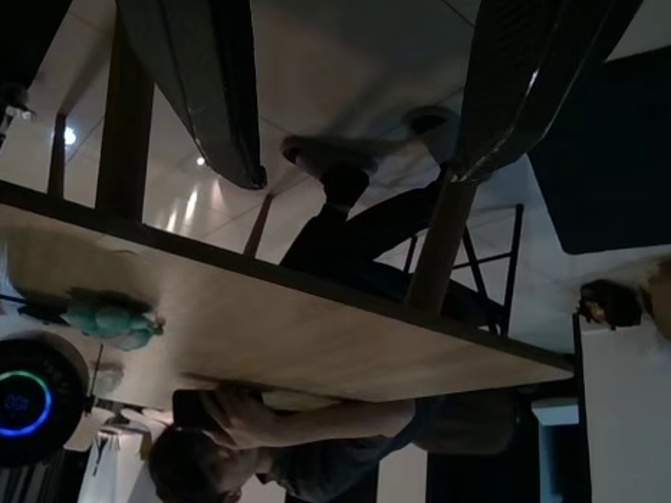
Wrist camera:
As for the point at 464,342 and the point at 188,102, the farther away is the point at 464,342.
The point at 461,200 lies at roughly 75.6 centimeters from the camera.
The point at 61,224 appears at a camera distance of 38.8 centimeters.
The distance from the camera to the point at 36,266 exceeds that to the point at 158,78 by 40.0 centimeters.
